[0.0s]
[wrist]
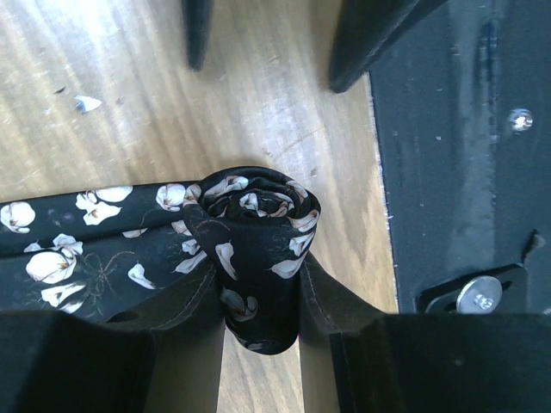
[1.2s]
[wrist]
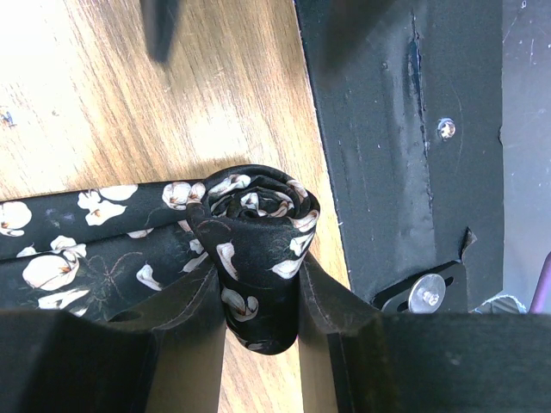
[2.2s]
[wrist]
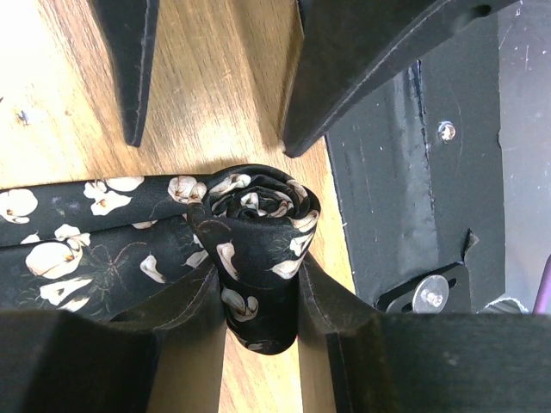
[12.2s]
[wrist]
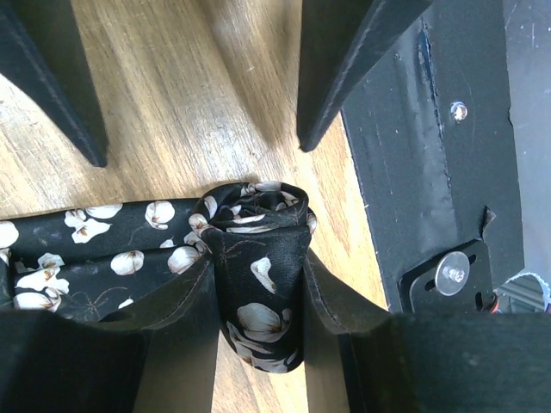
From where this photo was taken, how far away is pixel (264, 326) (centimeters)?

Roughly 11.3 cm.

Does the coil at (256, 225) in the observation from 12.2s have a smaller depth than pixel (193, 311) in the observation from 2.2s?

No.

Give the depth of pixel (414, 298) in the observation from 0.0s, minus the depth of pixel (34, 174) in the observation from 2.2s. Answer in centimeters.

7.5 cm.

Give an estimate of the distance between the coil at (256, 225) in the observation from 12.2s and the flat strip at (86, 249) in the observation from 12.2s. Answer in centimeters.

Roughly 7.2 cm.

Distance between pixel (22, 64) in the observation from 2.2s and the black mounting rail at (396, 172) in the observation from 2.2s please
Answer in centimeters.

Roughly 17.2 cm.

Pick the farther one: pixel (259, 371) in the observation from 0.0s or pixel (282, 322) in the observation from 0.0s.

Pixel (259, 371) in the observation from 0.0s.

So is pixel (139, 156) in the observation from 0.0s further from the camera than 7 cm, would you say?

Yes.

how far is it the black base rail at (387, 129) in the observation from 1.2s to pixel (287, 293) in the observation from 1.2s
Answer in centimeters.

Roughly 11.1 cm.

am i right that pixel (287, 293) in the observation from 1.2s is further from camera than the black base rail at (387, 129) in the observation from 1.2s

No.

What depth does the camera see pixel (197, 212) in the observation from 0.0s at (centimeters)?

Roughly 10.7 cm.

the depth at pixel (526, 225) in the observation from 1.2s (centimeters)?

Roughly 24.2 cm.

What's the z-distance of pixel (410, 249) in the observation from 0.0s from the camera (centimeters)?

Roughly 18.2 cm.

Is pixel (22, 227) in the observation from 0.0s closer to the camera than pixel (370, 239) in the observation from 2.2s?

Yes.

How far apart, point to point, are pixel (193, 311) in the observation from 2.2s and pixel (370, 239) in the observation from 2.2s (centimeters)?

Roughly 13.1 cm.

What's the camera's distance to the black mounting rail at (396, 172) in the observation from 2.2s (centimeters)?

Roughly 18.7 cm.

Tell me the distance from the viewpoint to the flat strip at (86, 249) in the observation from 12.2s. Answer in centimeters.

Roughly 13.1 cm.

